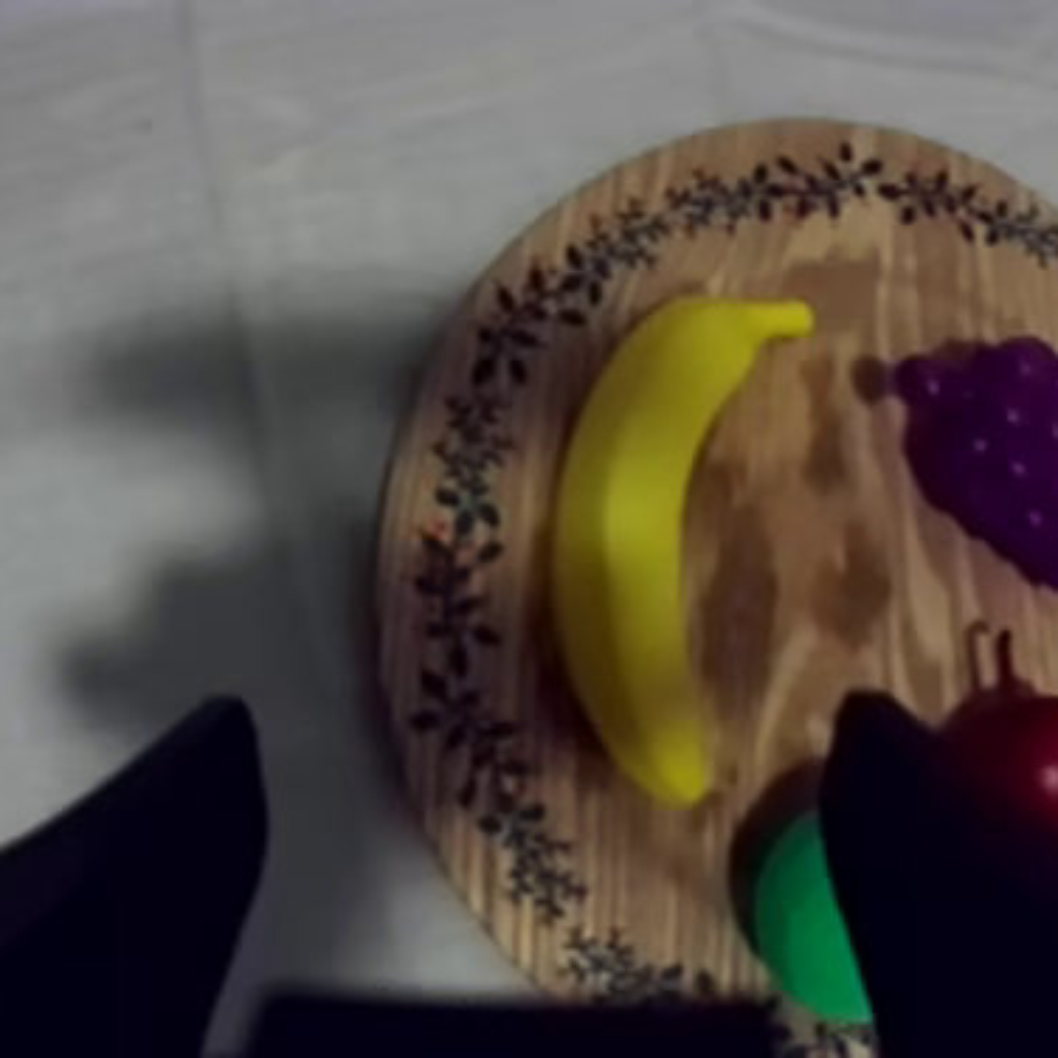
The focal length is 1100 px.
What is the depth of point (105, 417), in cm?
27.6
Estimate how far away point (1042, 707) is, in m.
0.297
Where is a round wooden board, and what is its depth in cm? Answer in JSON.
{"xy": [457, 538], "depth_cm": 28.7}
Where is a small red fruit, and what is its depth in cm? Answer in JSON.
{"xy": [1028, 758], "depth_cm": 28.9}
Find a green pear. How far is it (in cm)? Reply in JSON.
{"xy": [806, 915], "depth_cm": 26.5}
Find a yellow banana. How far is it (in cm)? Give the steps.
Pixel: (640, 538)
Edge pixels: (608, 748), (708, 295)
Size in pixels = √((708 − 608)² + (748 − 295)²) = 464 px
Physical size ≈ 12.4 cm
Distance = focal length × physical size ÷ size in pixels = 1100 × 12.4 ÷ 464 = 29.4 cm
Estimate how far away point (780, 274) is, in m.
0.324
